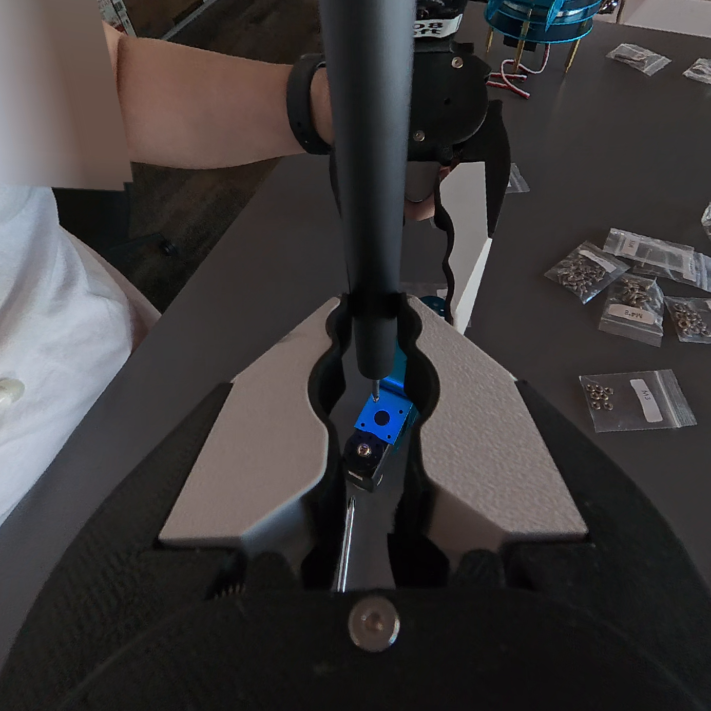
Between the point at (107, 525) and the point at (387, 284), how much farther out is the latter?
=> 6.0 cm
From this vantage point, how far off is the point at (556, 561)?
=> 6.0 cm
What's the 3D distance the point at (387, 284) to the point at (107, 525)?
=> 9.3 cm
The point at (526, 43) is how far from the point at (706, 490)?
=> 48.6 cm
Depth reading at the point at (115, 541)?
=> 6.7 cm
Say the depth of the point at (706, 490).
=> 23.6 cm
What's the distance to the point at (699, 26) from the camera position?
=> 95.7 cm
